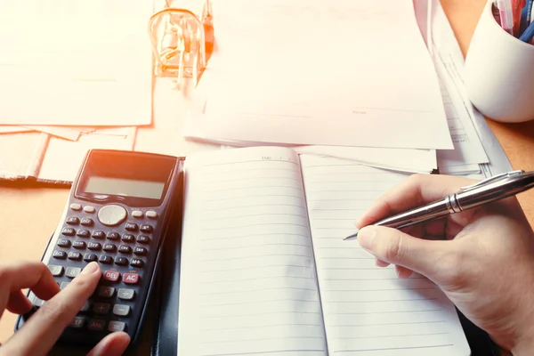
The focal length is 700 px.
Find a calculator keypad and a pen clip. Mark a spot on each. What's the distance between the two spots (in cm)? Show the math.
Calculator keypad: at (111, 259), depth ≈ 47.7 cm
Pen clip: at (492, 179), depth ≈ 45.3 cm
Offset across the image ≈ 25.9 cm
Depth offset = 47.7 − 45.3 = 2.4 cm
Total distance = √(offset across the image² + depth offset²) = √(25.9² + 2.4²) = 26.0 cm
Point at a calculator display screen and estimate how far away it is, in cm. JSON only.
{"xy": [125, 178], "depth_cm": 52.2}
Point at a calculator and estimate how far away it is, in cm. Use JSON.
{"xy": [113, 238], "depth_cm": 48.7}
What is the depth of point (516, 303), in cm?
46.3
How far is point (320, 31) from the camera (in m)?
0.642
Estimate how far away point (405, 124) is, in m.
0.581
